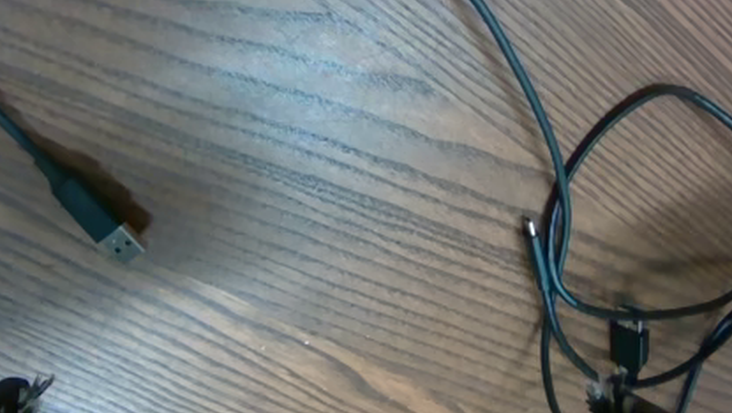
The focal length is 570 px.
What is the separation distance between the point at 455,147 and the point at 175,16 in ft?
0.419

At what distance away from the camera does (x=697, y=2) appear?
0.929 feet

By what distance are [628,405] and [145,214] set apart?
0.180 metres

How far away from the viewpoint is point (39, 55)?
0.192 m

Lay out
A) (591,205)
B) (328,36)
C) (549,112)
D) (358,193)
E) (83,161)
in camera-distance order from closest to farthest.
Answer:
1. (83,161)
2. (328,36)
3. (358,193)
4. (549,112)
5. (591,205)

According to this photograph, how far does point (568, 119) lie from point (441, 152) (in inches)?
2.60

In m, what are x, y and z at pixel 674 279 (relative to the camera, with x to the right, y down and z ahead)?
(0.167, 0.040, 0.322)

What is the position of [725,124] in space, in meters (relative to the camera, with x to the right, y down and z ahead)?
(0.184, -0.042, 0.307)

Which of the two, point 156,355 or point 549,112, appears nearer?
point 156,355

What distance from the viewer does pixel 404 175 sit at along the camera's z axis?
25.1cm

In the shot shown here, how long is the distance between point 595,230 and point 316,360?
15.3 cm

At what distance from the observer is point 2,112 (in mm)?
191

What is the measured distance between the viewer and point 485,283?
27.9 centimetres

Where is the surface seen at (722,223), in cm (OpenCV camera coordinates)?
(19.3, 0.9, 32.4)

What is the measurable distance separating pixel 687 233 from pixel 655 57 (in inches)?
3.87

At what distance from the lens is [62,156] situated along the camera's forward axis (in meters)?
0.202

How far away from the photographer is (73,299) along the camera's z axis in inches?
8.42

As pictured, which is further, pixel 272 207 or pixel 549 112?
pixel 549 112

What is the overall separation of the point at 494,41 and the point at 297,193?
10.7cm

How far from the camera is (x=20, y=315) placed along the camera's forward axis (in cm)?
20.8

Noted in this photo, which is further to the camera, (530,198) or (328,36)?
(530,198)

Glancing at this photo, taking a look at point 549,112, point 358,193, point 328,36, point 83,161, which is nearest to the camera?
point 83,161

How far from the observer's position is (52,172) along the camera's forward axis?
0.200m
